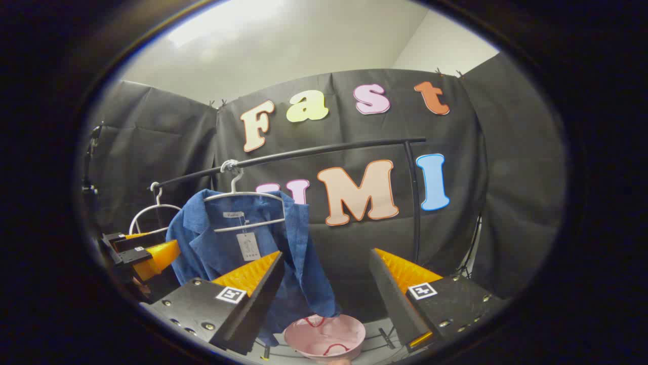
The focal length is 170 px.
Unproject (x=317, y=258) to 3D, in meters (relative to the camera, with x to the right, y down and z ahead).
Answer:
(-0.025, 0.266, 0.479)

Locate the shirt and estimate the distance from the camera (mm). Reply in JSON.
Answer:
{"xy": [223, 248], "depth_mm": 314}

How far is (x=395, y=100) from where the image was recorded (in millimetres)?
726

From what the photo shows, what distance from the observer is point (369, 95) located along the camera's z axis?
764mm

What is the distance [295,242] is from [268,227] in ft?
0.295

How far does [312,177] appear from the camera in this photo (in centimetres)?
80.8

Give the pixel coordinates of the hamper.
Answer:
(324, 337)

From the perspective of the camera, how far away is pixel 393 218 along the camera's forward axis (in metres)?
0.697

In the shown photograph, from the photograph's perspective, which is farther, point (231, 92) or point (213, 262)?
point (231, 92)

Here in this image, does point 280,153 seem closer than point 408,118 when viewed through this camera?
Yes

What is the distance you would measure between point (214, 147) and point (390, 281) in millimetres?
1292

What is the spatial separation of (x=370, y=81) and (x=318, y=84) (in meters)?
0.321

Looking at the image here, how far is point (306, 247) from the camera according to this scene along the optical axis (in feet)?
1.418

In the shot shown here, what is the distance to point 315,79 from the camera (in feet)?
2.722

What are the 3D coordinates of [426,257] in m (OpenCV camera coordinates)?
(0.516, 0.411, 0.640)

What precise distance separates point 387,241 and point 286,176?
2.094 ft

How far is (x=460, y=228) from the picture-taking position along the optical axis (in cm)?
60.6

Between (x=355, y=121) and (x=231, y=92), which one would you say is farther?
(x=231, y=92)

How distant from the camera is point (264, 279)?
8.9cm
